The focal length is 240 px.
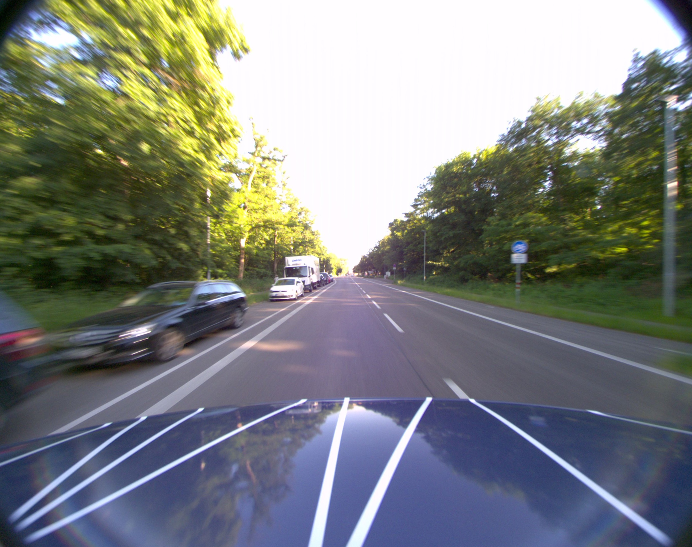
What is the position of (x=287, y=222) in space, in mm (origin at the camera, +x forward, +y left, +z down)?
(24975, 6184, -5549)

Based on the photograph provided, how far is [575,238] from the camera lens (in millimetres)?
17733

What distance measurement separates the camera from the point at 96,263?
969cm

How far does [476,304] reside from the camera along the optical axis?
1402cm

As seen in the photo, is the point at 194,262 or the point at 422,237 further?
the point at 422,237

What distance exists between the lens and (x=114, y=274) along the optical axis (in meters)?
10.0

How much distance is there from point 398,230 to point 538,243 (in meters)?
44.4

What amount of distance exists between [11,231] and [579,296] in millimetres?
24580

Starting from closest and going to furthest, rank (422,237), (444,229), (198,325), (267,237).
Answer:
(198,325), (444,229), (267,237), (422,237)

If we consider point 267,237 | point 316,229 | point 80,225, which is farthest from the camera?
point 316,229

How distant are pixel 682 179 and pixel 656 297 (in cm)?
820

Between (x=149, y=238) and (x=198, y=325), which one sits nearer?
(x=198, y=325)

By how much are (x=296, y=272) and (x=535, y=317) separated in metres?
17.9

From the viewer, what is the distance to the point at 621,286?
43.3 ft

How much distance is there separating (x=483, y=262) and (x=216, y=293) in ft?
77.7

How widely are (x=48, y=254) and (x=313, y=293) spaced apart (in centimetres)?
1468

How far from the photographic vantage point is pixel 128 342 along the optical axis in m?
4.03

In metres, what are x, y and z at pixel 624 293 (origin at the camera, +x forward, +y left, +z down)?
(12.20, -13.91, 0.85)

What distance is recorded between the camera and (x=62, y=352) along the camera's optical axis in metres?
3.73

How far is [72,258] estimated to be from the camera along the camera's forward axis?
8.89m

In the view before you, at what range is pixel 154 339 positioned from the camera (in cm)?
422

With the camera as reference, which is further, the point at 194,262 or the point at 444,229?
the point at 444,229

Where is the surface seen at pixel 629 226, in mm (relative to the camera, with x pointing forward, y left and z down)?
(18528, -21519, -3759)
